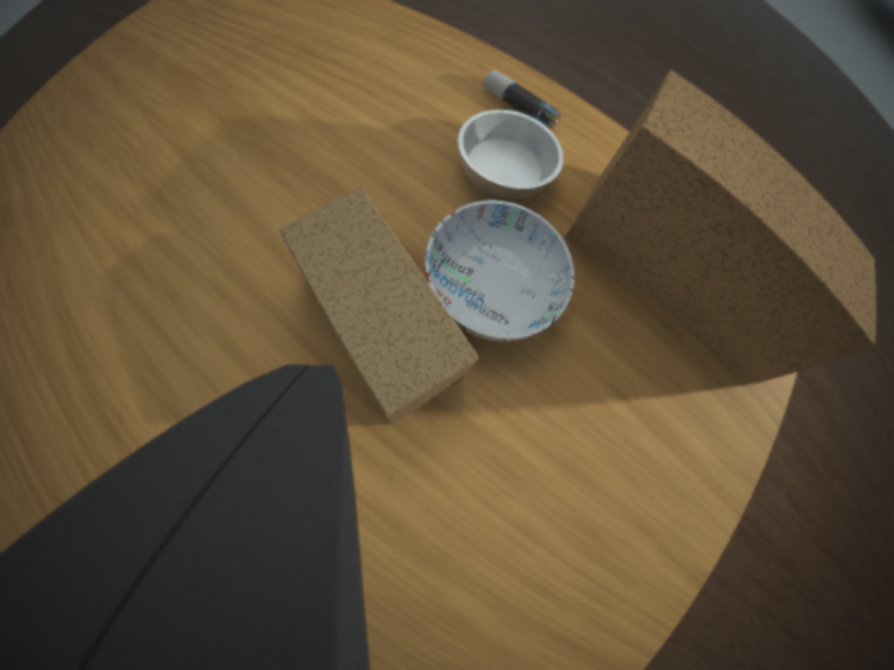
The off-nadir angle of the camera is 17 degrees.
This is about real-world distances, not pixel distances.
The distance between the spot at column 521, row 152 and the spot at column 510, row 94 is 54 mm.
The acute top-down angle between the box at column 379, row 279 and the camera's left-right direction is 56 degrees.
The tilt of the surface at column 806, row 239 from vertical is 90 degrees.
